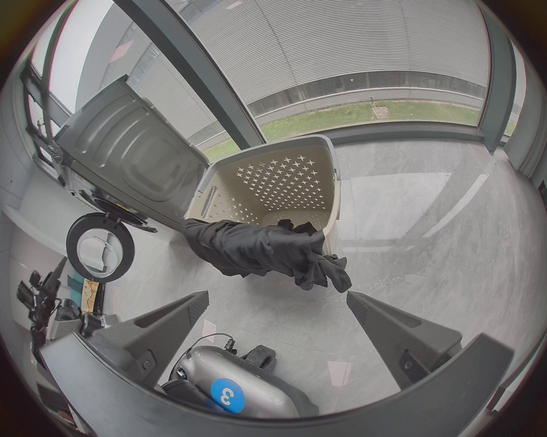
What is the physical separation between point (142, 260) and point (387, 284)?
180.4 cm

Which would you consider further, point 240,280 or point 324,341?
point 240,280

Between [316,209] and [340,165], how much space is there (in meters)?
0.283

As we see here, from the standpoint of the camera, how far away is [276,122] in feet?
2.422

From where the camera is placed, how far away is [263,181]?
1.615 ft

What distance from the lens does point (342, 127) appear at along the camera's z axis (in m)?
0.688

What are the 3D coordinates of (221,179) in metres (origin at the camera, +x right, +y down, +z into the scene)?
(-0.173, -0.129, 0.472)

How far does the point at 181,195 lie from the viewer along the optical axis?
0.573 m

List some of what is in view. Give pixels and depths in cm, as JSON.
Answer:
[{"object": "basket", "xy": [285, 176], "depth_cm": 44.9}]

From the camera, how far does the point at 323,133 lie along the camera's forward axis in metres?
0.737

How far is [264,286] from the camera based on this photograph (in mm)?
558

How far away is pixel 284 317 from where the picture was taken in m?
0.474

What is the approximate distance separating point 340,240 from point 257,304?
402 mm

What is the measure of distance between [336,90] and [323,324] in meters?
0.961

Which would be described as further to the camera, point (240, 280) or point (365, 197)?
point (240, 280)

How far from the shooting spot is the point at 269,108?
66.8 centimetres

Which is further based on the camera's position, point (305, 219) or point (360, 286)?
point (305, 219)

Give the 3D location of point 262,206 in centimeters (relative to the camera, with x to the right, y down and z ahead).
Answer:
(-4.7, -5.0, 64.4)
